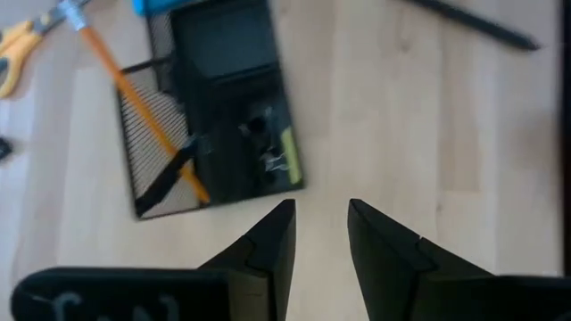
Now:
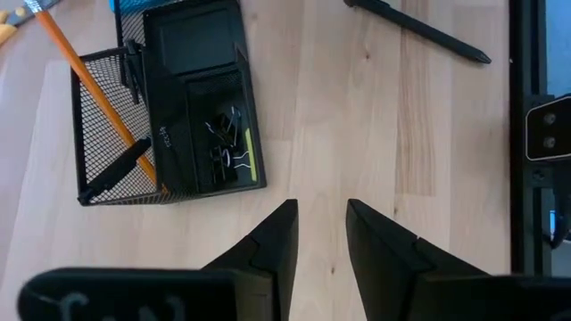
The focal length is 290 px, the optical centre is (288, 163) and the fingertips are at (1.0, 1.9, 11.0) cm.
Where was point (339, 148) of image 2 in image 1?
[378, 145]
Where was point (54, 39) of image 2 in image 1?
[95, 53]
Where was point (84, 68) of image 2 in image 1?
[124, 81]
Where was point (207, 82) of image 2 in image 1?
[240, 85]
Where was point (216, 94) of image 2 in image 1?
[249, 95]
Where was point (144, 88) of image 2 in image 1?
[180, 97]
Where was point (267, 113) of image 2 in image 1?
[302, 112]
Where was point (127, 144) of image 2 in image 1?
[169, 154]
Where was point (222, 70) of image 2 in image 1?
[255, 73]
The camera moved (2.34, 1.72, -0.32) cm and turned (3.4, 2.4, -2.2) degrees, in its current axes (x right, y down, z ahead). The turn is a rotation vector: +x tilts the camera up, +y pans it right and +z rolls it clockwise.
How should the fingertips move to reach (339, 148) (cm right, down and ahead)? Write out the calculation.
In image 1: (378, 145)
Lens distortion: small
Corrected for the turn = (378, 145) rotated by (-3.4, -2.4, 2.2) degrees = (365, 166)
Disparity in x = 365 - 339 = 26 px
Pixels from centre = 365 - 288 = 77 px
Depth = (focal length × move right - pixels from centre × move ahead) / disparity = (290 × 2.34 - 77 × (-0.32)) / 26 = (678.6 - (-24.64)) / 26 = 703.24 / 26 = 27.0 cm
Right of the camera = (x - centre x) × depth / focal length = (339 - 288) × 27.0 / 290 = 4.7 cm
Down from the camera = (y - centre y) × depth / focal length = (148 - 163) × 27.0 / 290 = -1.4 cm
From the fingertips = (right, down, depth) - fingertips = (4.7, -1.4, 27.0) - (1.0, 1.9, 11.0) = (3.7, -3.3, 16.0) cm
Would the fingertips close on that exact spot? no
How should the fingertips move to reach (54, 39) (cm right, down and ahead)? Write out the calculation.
In image 1: (95, 53)
Lens distortion: small
Corrected for the turn = (95, 53) rotated by (-3.4, -2.4, 2.2) degrees = (86, 62)
Disparity in x = 86 - 54 = 32 px
Pixels from centre = 86 - 288 = -202 px
Depth = (focal length × move right - pixels from centre × move ahead) / disparity = (290 × 2.34 - (-202) × (-0.32)) / 32 = (678.6 - 64.64) / 32 = 613.96 / 32 = 19.2 cm
Right of the camera ≈ -15.7 cm
Down from the camera ≈ -8.3 cm
From the fingertips = (right, down, depth) - fingertips = (-15.7, -8.3, 19.2) - (1.0, 1.9, 11.0) = (-16.7, -10.2, 8.2) cm
Would the fingertips close on that exact spot? no
